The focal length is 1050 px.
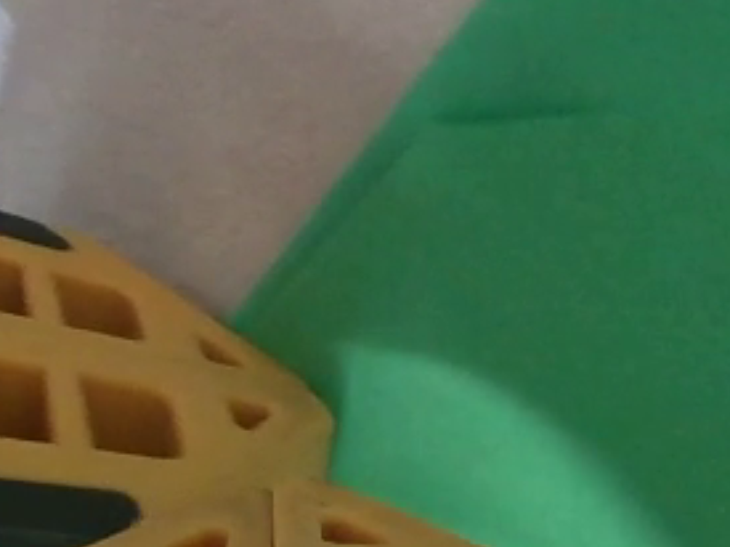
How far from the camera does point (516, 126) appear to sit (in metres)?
0.096

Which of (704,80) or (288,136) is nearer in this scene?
(704,80)

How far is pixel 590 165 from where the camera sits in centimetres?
9.4

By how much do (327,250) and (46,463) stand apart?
0.039m

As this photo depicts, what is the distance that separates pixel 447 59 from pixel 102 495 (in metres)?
0.050

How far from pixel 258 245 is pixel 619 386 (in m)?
0.045

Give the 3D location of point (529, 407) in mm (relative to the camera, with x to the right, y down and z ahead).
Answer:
(16, 13, 105)

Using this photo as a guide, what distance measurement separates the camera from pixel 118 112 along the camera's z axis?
0.424 feet

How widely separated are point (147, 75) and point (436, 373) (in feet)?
0.165

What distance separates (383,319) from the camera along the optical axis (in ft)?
0.365

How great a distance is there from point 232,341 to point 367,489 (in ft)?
0.074

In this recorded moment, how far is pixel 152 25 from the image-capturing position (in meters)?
0.122

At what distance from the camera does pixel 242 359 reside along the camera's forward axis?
119 millimetres

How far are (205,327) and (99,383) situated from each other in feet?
0.070

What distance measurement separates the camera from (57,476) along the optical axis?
0.087 metres

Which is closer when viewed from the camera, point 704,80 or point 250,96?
point 704,80

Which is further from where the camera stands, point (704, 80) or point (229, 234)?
point (229, 234)

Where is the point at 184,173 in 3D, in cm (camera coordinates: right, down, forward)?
(-2.2, -1.2, 12.6)

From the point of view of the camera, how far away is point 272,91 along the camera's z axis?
11.5cm

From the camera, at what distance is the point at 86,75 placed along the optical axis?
0.130 metres

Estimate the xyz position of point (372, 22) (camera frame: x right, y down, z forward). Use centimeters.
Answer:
(0.1, -2.6, 10.6)
